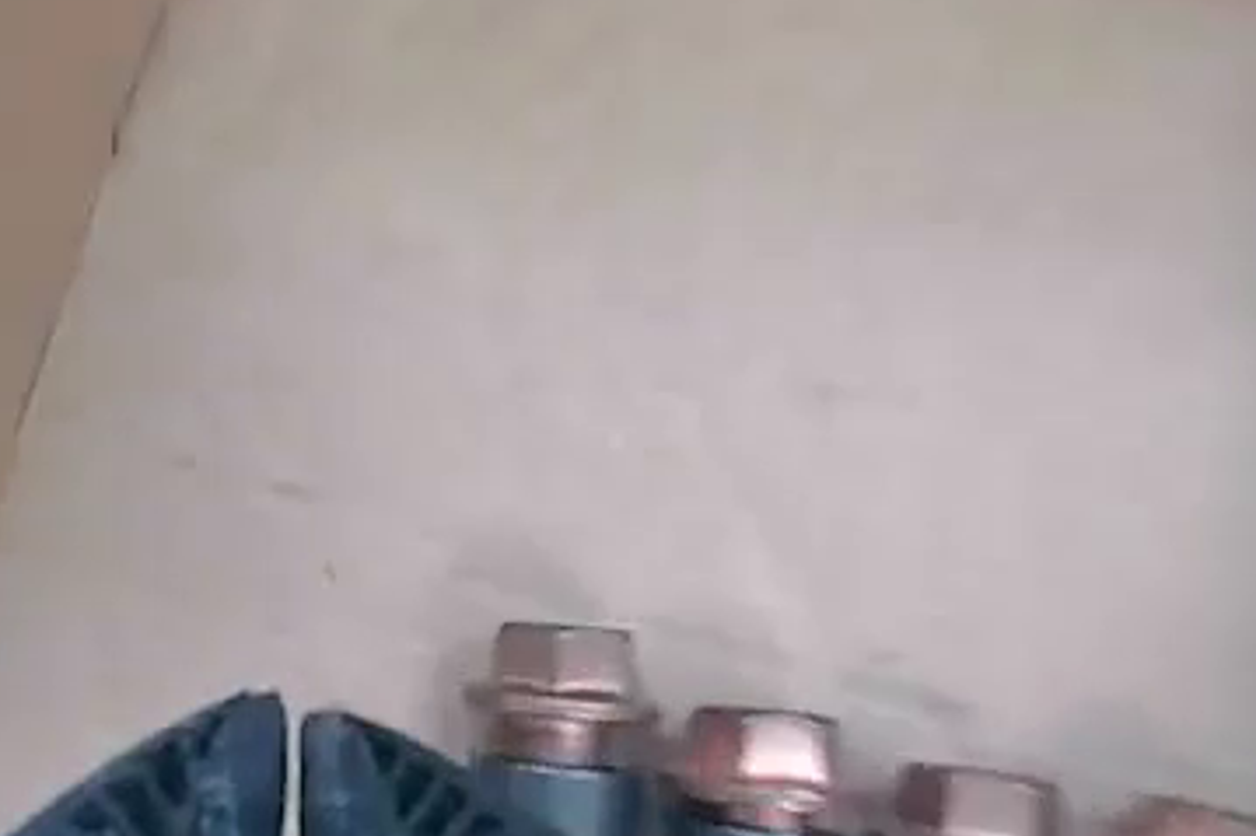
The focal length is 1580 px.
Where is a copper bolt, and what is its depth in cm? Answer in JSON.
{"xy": [565, 701], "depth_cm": 17.6}
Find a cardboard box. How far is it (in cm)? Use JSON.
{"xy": [386, 131], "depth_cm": 20.6}
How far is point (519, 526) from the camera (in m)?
0.194
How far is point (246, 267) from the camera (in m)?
0.206
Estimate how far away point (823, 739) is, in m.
0.172
